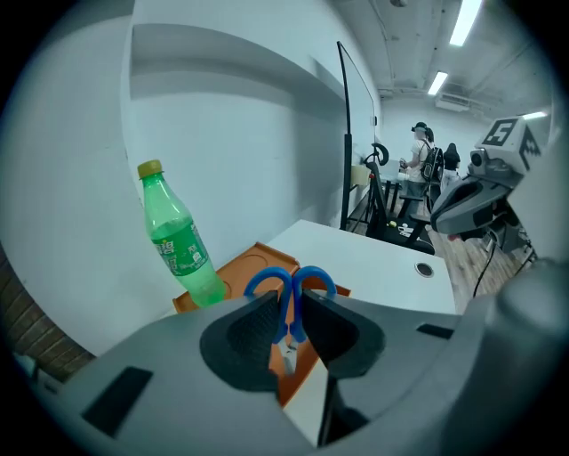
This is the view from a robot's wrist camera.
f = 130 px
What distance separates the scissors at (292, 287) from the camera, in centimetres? 10.3cm
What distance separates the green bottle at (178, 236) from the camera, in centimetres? 13.3cm
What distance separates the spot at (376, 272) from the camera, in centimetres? 31.5cm
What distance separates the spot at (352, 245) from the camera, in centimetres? 42.8cm
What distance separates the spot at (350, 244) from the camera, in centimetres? 43.3cm
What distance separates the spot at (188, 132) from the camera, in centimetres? 32.6cm
